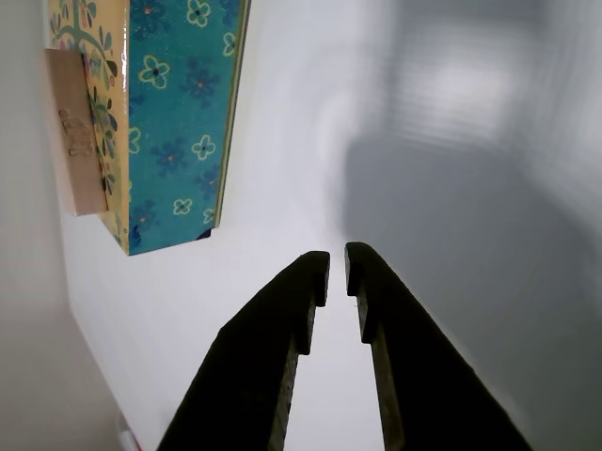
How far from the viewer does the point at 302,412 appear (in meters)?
0.231

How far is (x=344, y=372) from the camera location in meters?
0.205

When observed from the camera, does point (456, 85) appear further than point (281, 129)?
No

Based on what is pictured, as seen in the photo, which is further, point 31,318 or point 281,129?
point 31,318

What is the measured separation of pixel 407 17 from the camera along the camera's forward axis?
15.1 centimetres

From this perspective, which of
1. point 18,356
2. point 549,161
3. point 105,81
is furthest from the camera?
point 18,356

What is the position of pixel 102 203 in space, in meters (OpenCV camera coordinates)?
(-0.107, -0.009, 0.212)

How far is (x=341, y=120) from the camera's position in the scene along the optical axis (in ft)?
0.596

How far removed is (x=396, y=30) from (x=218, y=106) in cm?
9.7

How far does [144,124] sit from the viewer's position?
18.9 cm

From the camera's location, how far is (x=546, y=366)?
0.457 ft

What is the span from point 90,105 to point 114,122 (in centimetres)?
2.5

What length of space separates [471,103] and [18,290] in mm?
667

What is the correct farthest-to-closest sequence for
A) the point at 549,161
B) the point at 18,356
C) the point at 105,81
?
the point at 18,356, the point at 105,81, the point at 549,161

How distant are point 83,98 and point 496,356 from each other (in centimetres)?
19.4

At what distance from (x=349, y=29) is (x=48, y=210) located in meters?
0.585

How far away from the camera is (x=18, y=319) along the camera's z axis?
23.16 inches

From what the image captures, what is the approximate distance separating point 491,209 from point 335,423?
0.124 m

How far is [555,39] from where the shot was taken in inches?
4.60

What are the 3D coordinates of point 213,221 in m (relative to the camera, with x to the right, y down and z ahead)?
(-0.064, -0.001, 0.257)

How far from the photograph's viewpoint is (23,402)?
23.97 inches

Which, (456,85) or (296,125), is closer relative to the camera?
(456,85)

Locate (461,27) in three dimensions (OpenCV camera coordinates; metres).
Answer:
(0.036, -0.057, 0.137)
